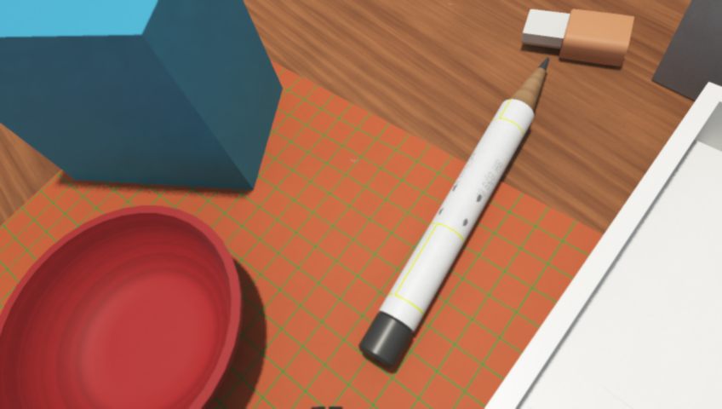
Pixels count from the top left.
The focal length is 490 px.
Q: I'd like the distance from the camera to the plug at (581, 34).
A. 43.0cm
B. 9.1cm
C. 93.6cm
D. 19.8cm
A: D
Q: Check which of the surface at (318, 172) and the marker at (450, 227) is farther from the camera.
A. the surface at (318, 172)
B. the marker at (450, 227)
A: A
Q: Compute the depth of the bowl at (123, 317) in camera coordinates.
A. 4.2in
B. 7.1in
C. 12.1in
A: B
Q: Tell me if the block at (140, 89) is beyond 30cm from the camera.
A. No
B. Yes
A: A
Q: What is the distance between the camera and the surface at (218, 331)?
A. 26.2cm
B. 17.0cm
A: B
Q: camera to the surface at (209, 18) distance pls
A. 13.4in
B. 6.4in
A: B
